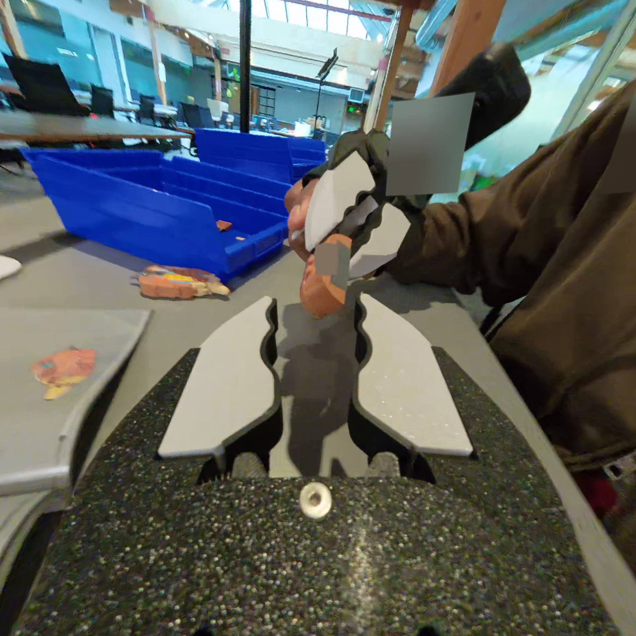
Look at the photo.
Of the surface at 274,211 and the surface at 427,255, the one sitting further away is the surface at 274,211.
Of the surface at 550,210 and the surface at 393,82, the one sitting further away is the surface at 393,82.
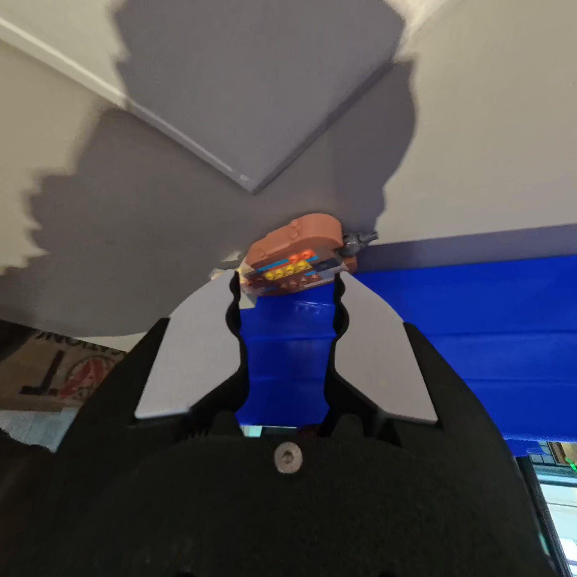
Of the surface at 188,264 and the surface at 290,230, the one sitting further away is the surface at 188,264.
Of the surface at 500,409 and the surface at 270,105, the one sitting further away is the surface at 500,409.
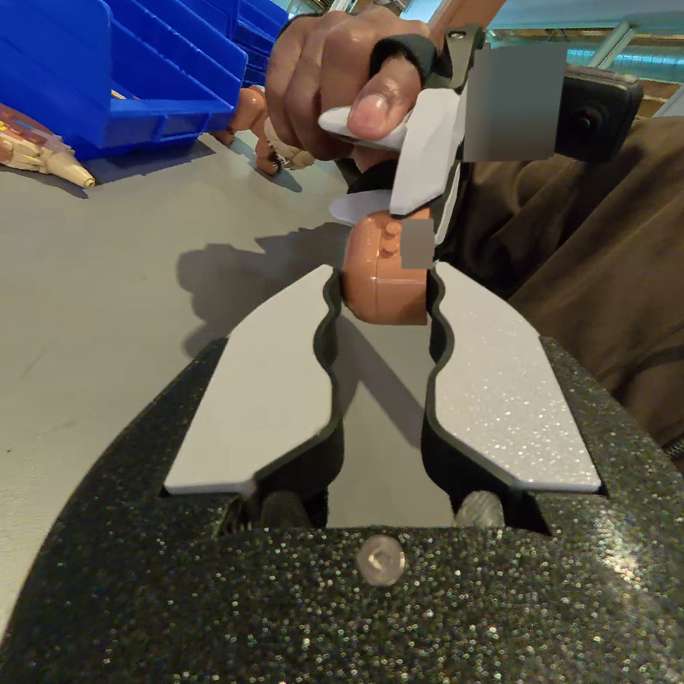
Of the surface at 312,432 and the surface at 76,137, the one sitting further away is the surface at 76,137.
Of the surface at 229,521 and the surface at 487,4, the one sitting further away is the surface at 487,4.
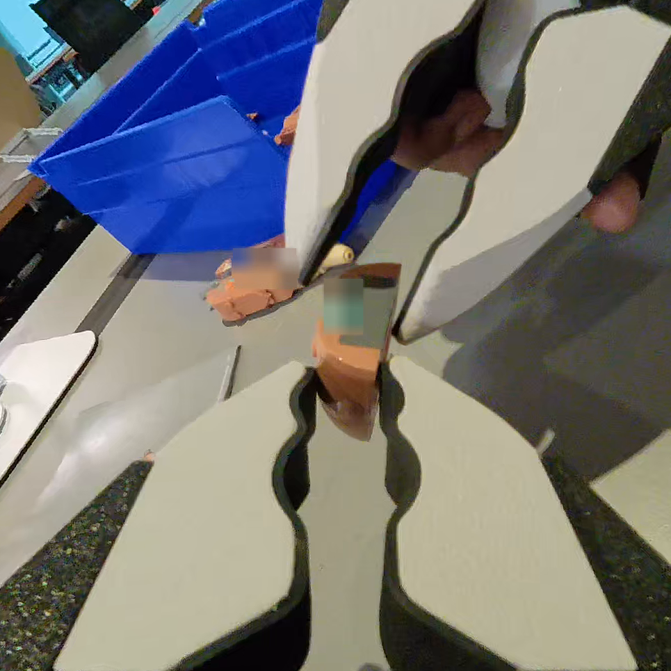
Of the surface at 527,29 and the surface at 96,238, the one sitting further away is the surface at 96,238.
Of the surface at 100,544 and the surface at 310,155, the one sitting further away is the surface at 310,155.
